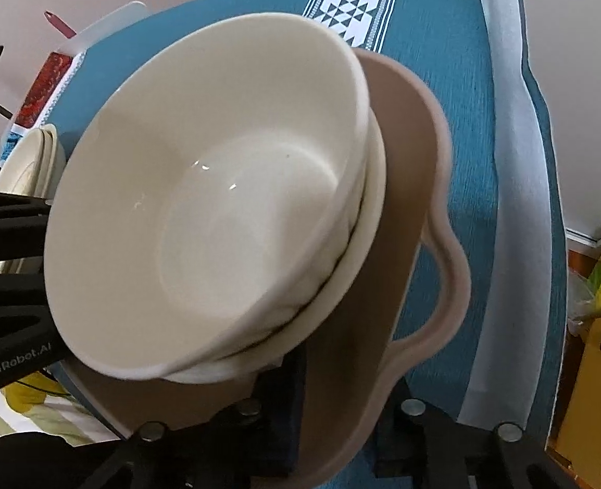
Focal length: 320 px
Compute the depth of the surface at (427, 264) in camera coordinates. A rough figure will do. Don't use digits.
Fourteen centimetres.
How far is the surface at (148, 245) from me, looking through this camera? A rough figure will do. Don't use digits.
Thirteen centimetres.
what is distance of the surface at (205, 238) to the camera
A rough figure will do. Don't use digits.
Thirteen centimetres.
